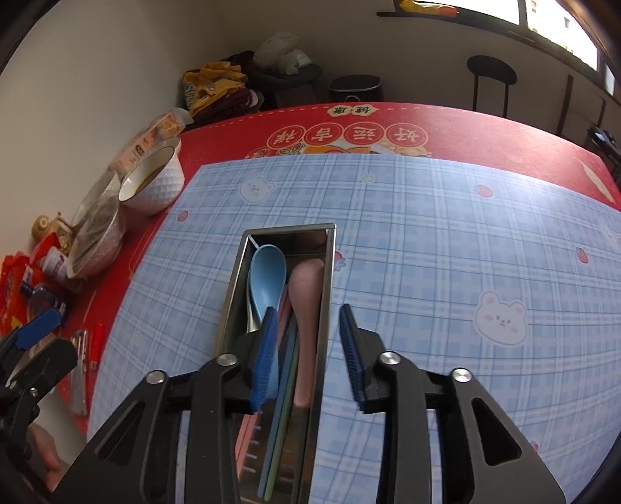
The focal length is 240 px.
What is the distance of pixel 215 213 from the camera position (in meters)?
0.34

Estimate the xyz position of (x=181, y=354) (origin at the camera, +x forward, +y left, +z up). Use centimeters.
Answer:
(23.1, 14.2, -11.1)

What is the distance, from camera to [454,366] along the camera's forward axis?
0.16m

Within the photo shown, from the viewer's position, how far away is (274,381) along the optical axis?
182 mm

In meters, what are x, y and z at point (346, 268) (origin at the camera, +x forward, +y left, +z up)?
(0.238, -0.040, -0.011)

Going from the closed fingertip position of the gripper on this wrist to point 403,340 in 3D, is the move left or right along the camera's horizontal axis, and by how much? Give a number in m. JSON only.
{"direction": "right", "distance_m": 0.083}

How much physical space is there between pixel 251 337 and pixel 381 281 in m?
0.16

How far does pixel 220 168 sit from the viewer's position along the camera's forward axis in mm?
409

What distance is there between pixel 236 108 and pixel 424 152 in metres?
0.64

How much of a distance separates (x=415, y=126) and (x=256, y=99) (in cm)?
62.0

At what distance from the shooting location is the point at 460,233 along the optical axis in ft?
0.73

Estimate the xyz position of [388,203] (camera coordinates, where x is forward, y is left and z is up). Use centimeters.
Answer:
(26.7, -9.7, 6.3)

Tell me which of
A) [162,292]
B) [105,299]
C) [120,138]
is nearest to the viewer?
[162,292]

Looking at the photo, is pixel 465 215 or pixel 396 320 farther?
pixel 465 215

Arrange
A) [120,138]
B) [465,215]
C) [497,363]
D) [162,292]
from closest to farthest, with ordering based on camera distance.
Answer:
[497,363], [465,215], [162,292], [120,138]

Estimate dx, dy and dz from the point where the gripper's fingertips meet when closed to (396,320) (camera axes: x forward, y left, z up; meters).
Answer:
(0.068, -0.079, -0.020)

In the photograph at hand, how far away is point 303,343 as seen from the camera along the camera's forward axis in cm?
19.7

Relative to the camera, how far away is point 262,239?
24.1 centimetres

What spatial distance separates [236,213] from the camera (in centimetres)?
32.5

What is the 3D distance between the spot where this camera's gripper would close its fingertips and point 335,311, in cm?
9.4

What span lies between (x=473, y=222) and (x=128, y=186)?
599 millimetres

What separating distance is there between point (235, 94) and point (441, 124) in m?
0.65

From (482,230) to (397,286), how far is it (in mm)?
125

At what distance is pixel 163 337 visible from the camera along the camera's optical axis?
0.815 feet

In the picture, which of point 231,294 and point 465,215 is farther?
point 465,215

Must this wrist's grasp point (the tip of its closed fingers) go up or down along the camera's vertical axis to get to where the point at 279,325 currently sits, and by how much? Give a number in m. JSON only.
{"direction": "down", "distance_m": 0.026}

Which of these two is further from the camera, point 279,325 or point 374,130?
point 374,130
